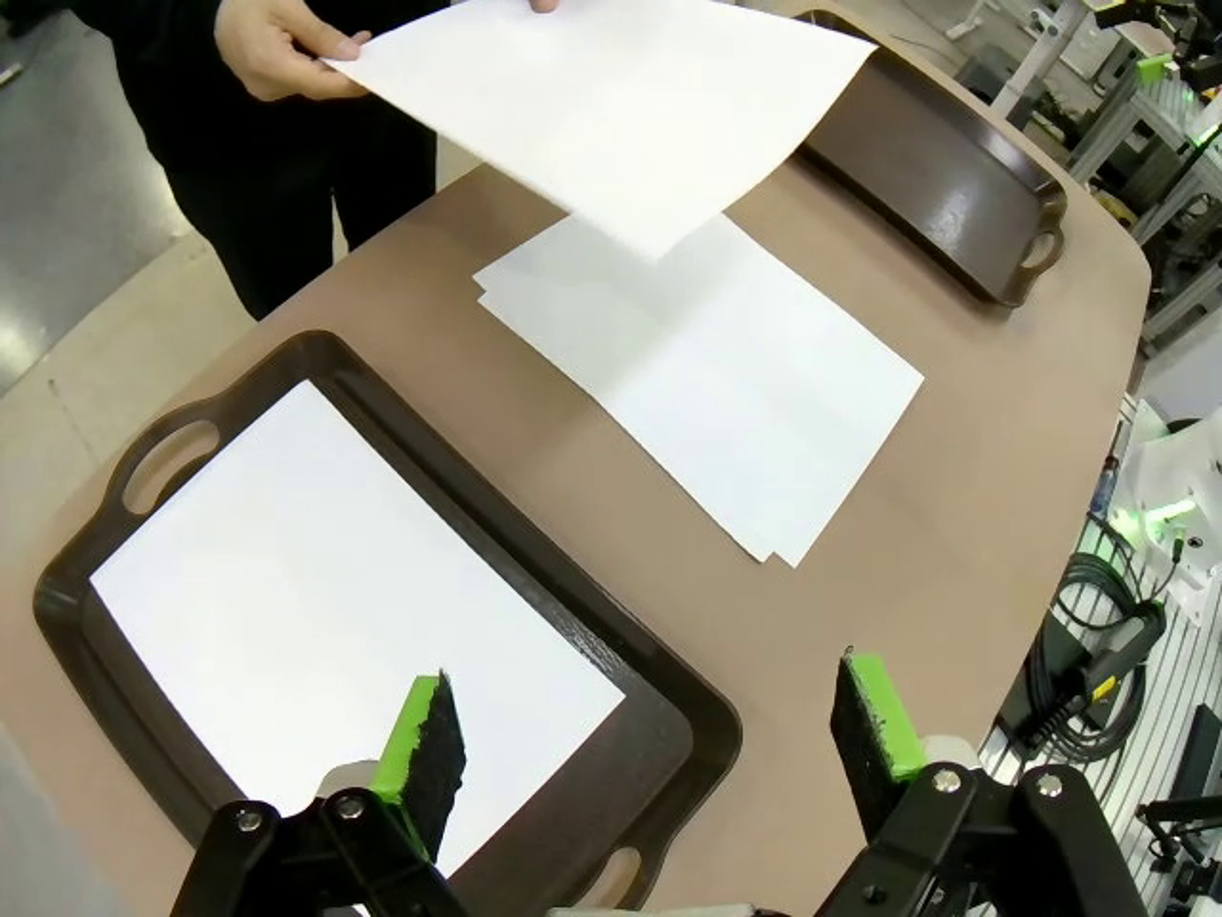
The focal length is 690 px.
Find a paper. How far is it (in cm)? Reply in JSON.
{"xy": [287, 597], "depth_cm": 39.1}
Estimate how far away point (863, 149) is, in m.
0.621
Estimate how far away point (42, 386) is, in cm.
117.8
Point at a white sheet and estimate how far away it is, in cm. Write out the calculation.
Position in the image: (745, 381)
Edges: (553, 228), (855, 480)
Apparent size = sqrt((855 - 553)**2 + (480 - 228)**2) = 393 px
Real size ~ 30.6 cm
Distance from the camera = focal length * real size / apparent size = 690 * 30.6 / 393 = 53.7 cm
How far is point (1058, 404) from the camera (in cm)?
57.0
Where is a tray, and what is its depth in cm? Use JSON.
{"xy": [638, 778], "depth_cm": 39.2}
